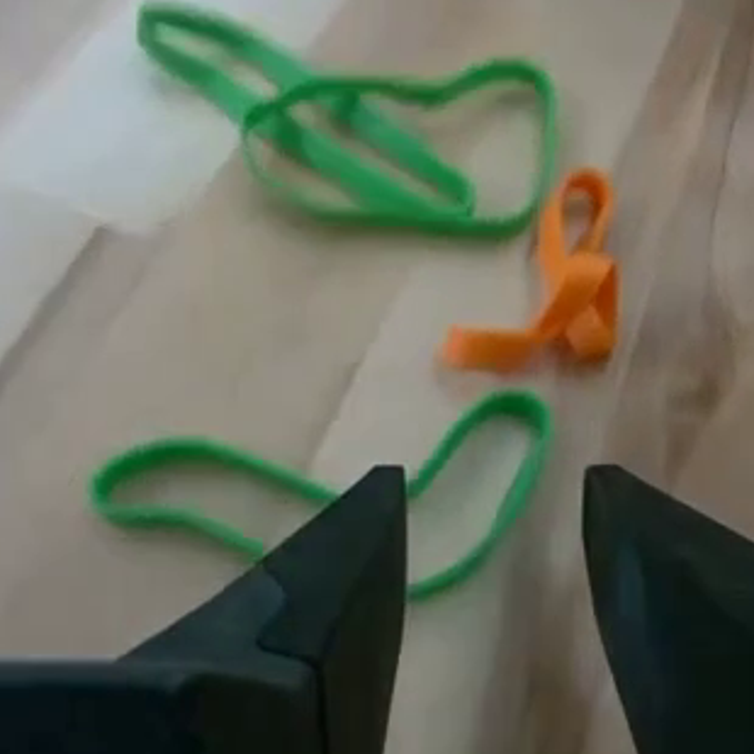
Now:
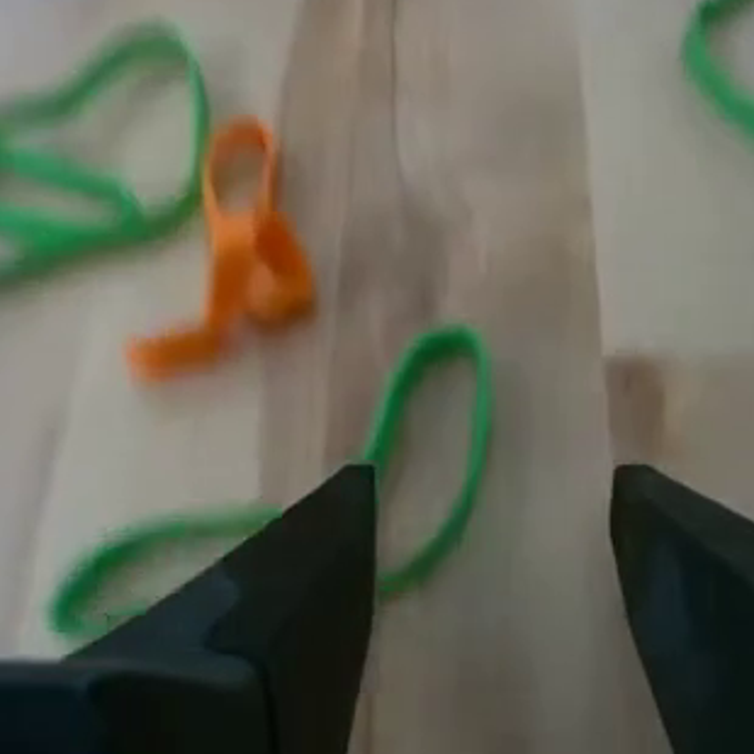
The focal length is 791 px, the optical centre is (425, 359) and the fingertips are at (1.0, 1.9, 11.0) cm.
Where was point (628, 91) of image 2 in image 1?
out of view
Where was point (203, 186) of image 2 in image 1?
[543, 213]
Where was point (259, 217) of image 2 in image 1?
[608, 264]
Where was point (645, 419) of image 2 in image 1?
out of view
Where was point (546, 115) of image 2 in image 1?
out of view
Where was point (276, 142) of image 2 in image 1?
[605, 200]
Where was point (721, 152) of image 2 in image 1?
out of view
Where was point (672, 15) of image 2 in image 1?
out of view
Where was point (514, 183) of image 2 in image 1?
out of view
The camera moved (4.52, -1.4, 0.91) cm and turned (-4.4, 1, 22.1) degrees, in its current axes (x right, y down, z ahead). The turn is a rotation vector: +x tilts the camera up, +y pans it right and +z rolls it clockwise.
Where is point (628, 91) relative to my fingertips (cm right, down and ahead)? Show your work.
In image 1: out of view, so can't triangulate
Depth ~ 14.9 cm
Right of the camera = (x - centre x) * depth / focal length = (628 - 425) * 14.9 / 791 = 3.8 cm
Down from the camera = (y - centre y) * depth / focal length = (91 - 359) * 14.9 / 791 = -5.0 cm
From the fingertips = (right, down, depth) - fingertips = (3.8, -5.0, 14.9) - (1.0, 1.9, 11.0) = (2.8, -6.9, 3.9) cm
Would closing now pinch that exact spot? no
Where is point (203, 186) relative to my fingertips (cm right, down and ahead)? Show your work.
In image 1: (543, 213)
Lens distortion: small
With the camera's turn undone = (543, 213) rotated by (4.4, -1, -22.1) degrees = (455, 119)
Parallax in x = 455 - 203 = 252 px
Pixels from centre = 455 - 425 = 30 px
Depth = (focal length * move right - pixels from centre * move ahead) / parallax = (791 * 4.52 - 30 * 0.91) / 252 = (3575.32 - 27.3) / 252 = 3548.02 / 252 = 14.1 cm
Right of the camera = (x - centre x) * depth / focal length = (203 - 425) * 14.1 / 791 = -4.0 cm
Down from the camera = (y - centre y) * depth / focal length = (186 - 359) * 14.1 / 791 = -3.1 cm
From the fingertips = (right, down, depth) - fingertips = (-4.0, -3.1, 14.1) - (1.0, 1.9, 11.0) = (-5.0, -5.0, 3.1) cm
Would closing now pinch that exact spot? no
